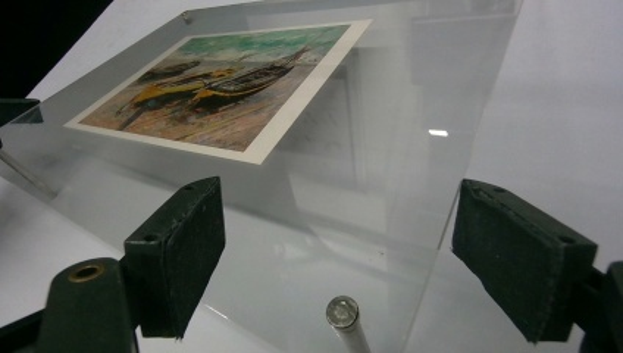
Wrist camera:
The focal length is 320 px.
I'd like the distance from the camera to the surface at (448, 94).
About 6.8 in.
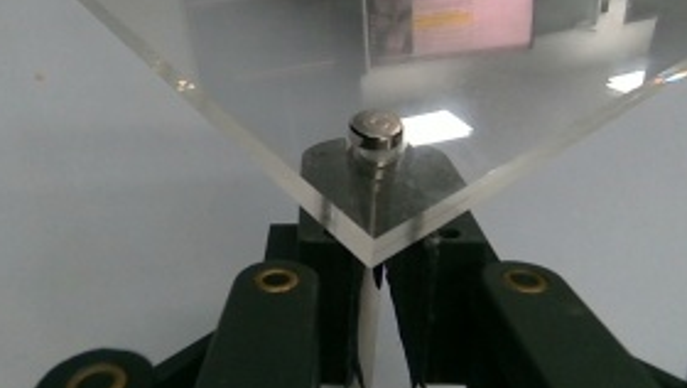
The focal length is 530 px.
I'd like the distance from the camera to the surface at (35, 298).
About 4.5 in.
